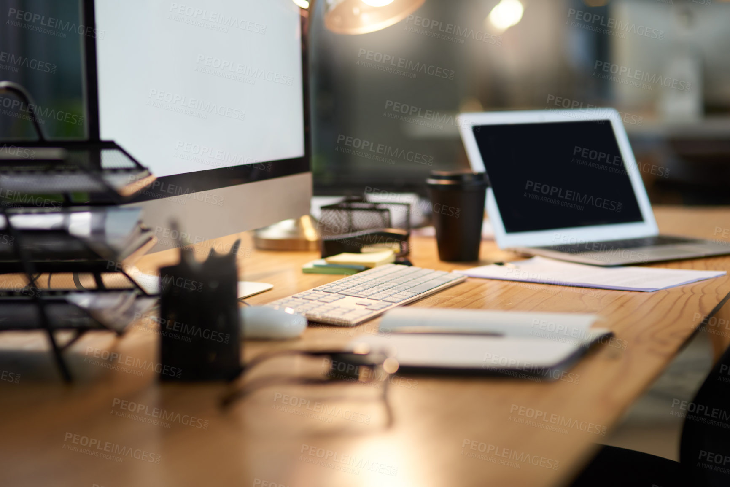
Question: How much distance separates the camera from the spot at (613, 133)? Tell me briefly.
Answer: The spot at (613, 133) sits 1347 mm from the camera.

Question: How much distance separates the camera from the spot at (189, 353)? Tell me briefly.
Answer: The spot at (189, 353) sits 743 mm from the camera.

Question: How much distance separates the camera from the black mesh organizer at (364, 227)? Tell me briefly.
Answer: The black mesh organizer at (364, 227) sits 1228 mm from the camera.

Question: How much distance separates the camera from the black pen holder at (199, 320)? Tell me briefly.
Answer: The black pen holder at (199, 320) sits 735 mm from the camera.

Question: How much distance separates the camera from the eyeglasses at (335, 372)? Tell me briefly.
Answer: The eyeglasses at (335, 372) sits 753 mm from the camera.

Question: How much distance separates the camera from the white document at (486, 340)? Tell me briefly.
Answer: The white document at (486, 340) sits 788 mm from the camera.

